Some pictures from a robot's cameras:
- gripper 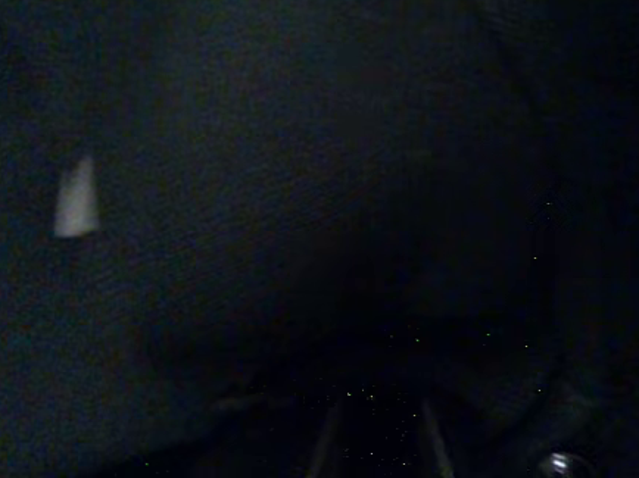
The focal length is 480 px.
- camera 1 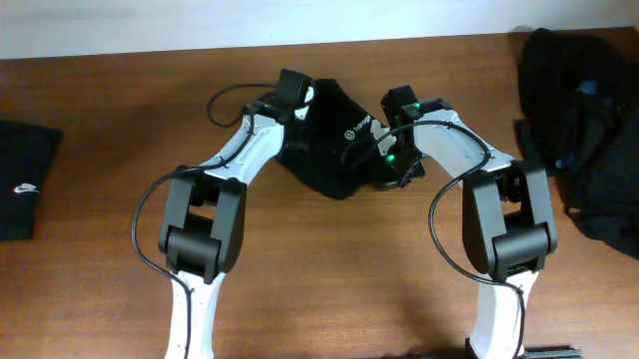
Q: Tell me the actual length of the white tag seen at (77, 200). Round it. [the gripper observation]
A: 2 centimeters.
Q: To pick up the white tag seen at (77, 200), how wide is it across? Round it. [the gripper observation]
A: 1 centimeter.
